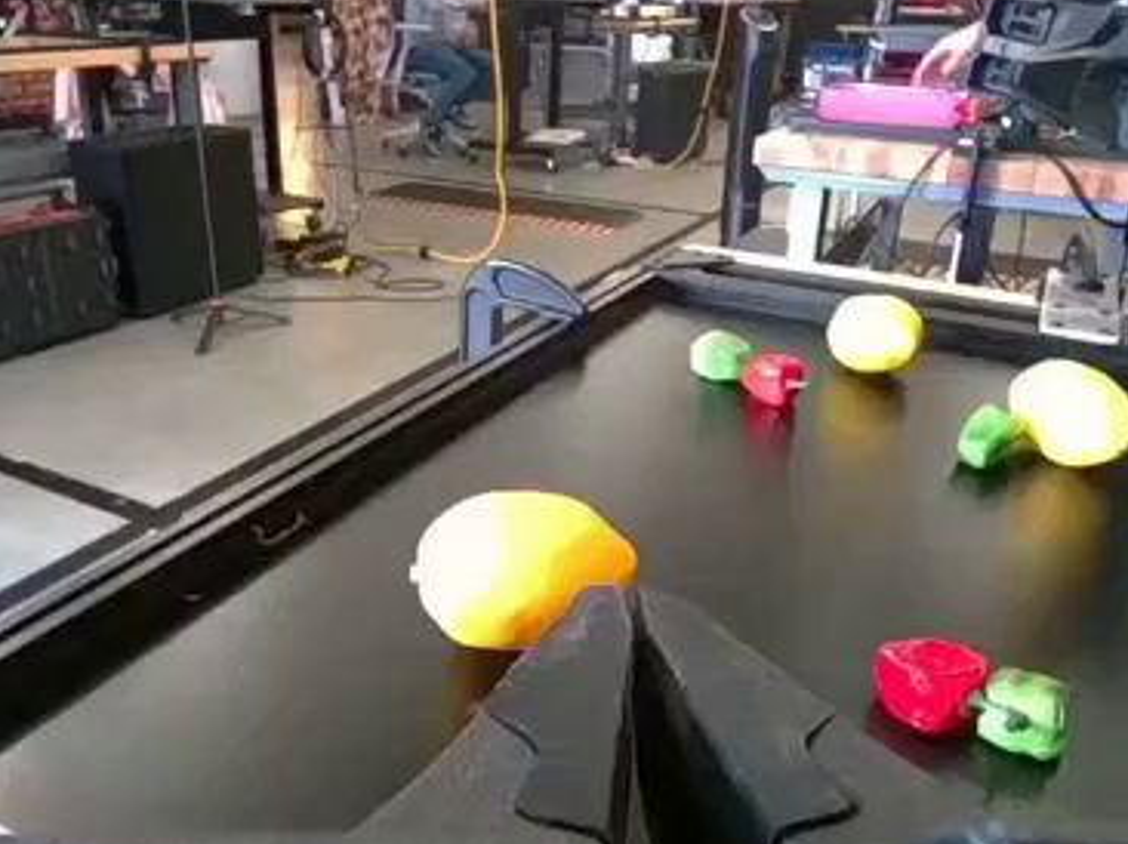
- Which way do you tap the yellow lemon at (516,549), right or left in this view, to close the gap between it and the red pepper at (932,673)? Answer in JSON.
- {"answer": "right"}
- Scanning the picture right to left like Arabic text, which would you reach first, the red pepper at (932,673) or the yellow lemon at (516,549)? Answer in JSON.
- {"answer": "the red pepper"}
